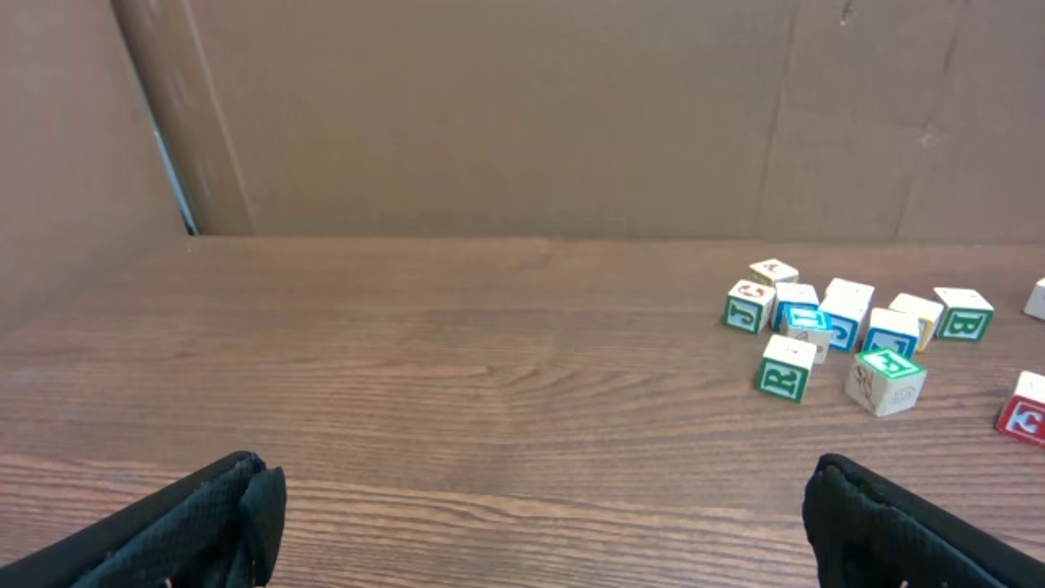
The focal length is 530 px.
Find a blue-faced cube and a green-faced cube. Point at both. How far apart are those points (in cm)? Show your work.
Blue-faced cube: at (807, 324), depth ≈ 38.3 cm
Green-faced cube: at (967, 309), depth ≈ 39.6 cm
Offset across the image ≈ 13.0 cm
Depth offset = 39.6 − 38.3 = 1.3 cm
Distance = √(offset across the image² + depth offset²) = √(13.0² + 1.3²) = 13.1 cm
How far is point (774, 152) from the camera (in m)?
0.545
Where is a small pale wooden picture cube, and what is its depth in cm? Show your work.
Pixel: (887, 376)
Edge pixels: (870, 411), (898, 355)
Span in the image = √((898 − 870)² + (411 − 355)²) = 63 px
Real span ≈ 4.0 cm
Distance from the camera = focal length × real span / span in the image = 530 × 4.0 / 63 = 33.7 cm
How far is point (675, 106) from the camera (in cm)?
53.6
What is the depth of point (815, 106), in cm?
51.8
